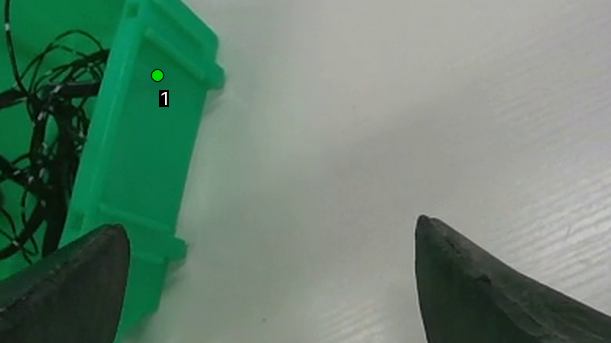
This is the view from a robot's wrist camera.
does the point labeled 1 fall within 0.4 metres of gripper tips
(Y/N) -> Y
